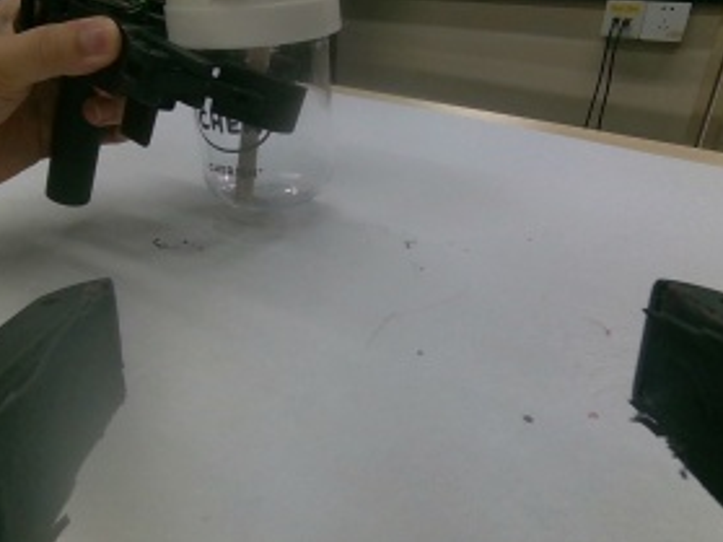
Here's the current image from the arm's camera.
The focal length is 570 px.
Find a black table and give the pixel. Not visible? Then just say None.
None

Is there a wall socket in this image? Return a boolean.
True

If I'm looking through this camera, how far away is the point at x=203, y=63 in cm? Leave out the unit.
23.0

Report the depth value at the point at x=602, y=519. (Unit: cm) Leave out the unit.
15.8

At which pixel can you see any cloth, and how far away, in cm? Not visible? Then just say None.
None

